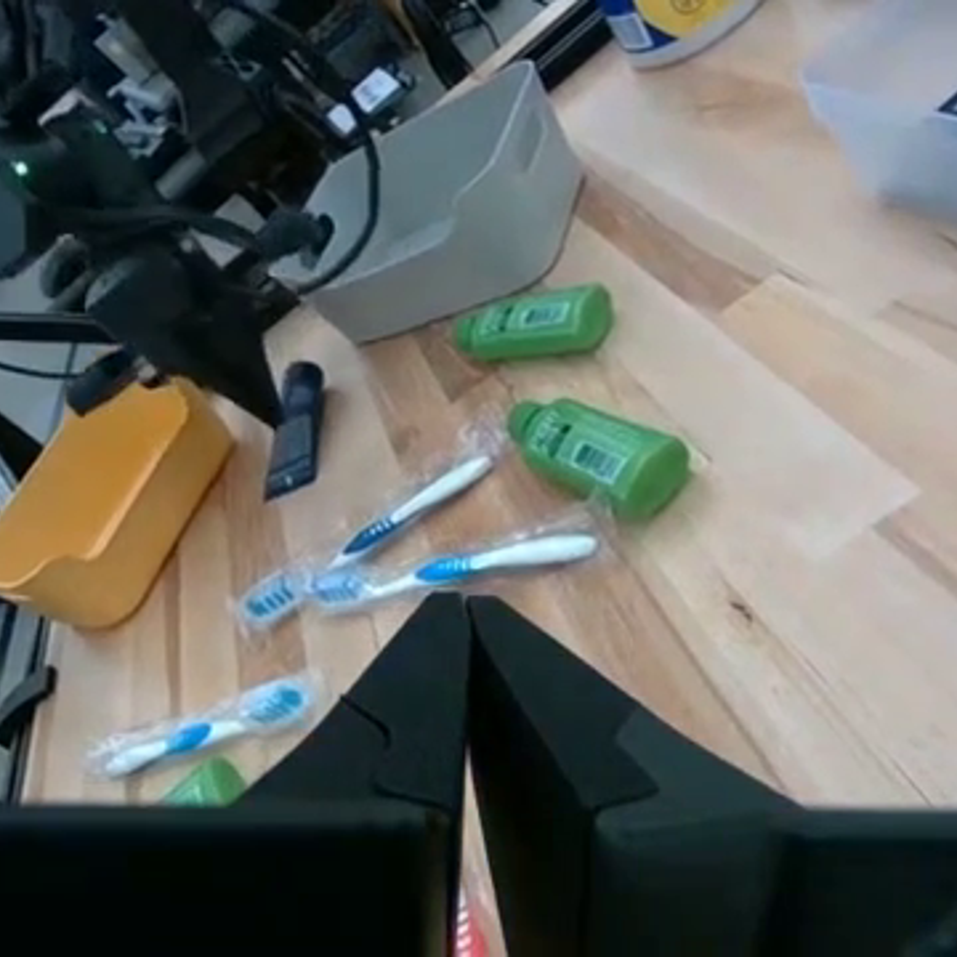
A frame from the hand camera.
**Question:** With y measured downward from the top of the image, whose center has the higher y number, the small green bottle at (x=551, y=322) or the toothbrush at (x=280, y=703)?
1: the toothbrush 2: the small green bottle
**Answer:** 1

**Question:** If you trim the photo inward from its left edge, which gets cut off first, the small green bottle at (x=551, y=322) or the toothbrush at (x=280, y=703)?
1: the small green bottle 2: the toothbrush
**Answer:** 2

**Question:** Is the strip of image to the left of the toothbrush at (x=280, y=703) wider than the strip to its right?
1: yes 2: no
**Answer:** 2

